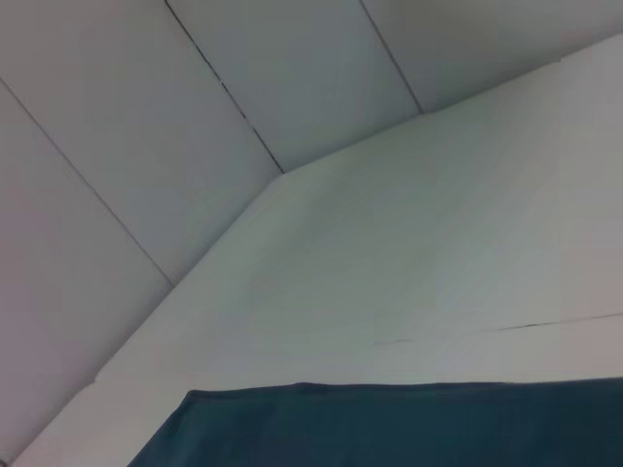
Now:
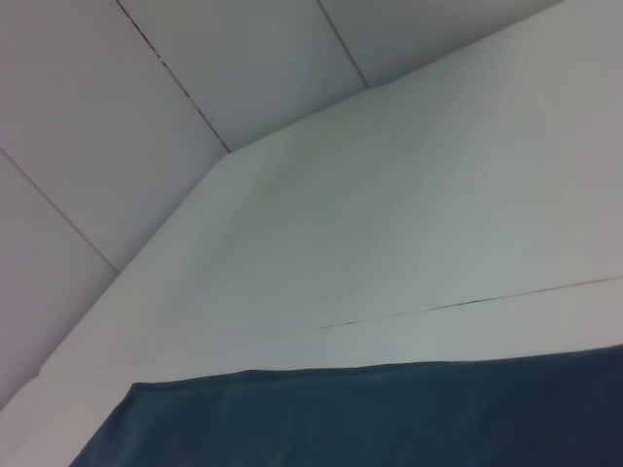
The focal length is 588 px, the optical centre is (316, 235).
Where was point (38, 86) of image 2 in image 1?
[109, 106]
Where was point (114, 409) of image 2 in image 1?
[171, 414]
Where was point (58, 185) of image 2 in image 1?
[123, 199]
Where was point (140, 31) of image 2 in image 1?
[204, 56]
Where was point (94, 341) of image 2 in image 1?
[151, 350]
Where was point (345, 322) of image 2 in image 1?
[397, 340]
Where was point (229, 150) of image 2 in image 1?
[283, 171]
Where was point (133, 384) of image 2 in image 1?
[189, 392]
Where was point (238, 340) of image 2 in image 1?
[290, 353]
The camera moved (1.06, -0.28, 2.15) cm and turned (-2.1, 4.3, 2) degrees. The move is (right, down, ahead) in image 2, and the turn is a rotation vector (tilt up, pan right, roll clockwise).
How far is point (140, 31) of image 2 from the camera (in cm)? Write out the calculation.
Same point in image 1: (204, 56)
Lens distortion: small
With the camera's turn undone = (204, 56) rotated by (2.1, -4.3, -2) degrees = (149, 34)
Shift in x = 149 - 140 = 9 px, too small to triangulate
Estimated depth ≈ 116.2 cm
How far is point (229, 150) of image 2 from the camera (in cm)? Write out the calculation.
Same point in image 1: (283, 171)
Lens distortion: small
With the camera's turn undone = (283, 171) rotated by (2.1, -4.3, -2) degrees = (236, 151)
Shift in x = 236 - 229 = 7 px, too small to triangulate
Estimated depth ≈ 127.1 cm
